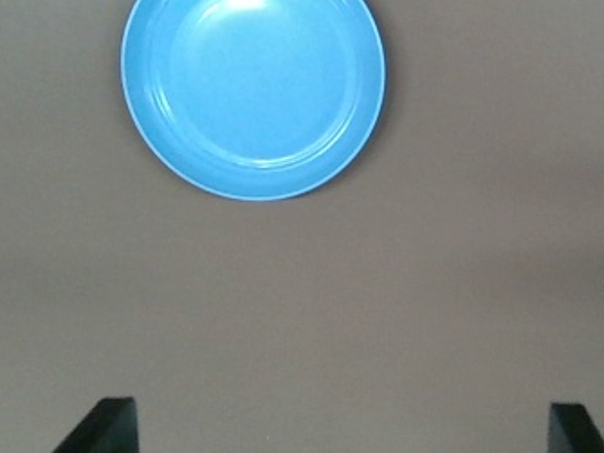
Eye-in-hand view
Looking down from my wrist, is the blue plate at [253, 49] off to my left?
Yes
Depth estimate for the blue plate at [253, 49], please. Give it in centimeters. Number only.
54.0
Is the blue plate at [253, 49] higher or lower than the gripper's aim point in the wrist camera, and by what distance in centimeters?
10.5 up
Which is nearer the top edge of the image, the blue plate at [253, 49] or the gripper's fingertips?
The blue plate at [253, 49]
